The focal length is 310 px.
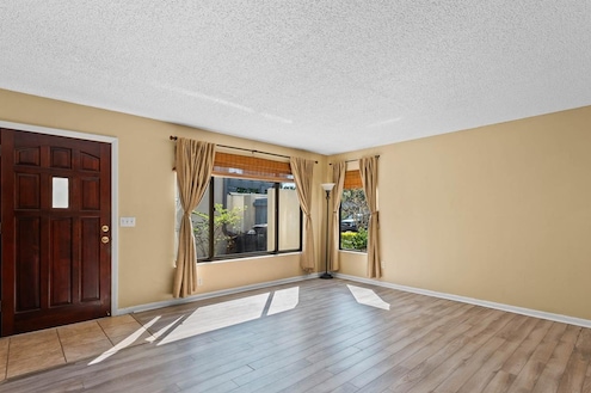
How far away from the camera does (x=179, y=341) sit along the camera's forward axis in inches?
126

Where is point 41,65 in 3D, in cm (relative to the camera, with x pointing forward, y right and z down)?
(296, -226, -116)

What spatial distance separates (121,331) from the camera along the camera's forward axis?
11.4 feet

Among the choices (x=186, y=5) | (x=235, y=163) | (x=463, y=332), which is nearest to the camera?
(x=186, y=5)

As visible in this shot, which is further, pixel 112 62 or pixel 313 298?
pixel 313 298

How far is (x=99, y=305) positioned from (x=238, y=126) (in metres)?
2.97

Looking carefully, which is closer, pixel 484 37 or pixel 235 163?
pixel 484 37

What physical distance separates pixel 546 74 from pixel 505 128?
59.5 inches

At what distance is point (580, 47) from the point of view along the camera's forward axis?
8.02 ft

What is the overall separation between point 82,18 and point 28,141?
2.11 metres

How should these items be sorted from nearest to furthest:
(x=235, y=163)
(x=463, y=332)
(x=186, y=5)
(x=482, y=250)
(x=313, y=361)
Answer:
(x=186, y=5), (x=313, y=361), (x=463, y=332), (x=482, y=250), (x=235, y=163)

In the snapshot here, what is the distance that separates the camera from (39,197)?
3.63 metres

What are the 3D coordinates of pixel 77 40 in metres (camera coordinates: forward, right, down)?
(2.55, -1.67, -1.18)

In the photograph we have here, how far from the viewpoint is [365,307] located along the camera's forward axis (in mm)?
4281

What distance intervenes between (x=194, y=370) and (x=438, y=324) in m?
2.79

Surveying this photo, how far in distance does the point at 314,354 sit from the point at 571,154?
386 centimetres

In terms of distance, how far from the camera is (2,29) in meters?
2.43

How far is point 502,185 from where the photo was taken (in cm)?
430

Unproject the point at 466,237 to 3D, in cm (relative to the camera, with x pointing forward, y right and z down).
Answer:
(460, 258, 63)

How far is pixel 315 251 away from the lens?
21.0ft

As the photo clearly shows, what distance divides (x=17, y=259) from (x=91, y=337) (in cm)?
118

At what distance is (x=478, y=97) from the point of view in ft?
11.4

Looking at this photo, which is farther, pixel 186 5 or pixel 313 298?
pixel 313 298
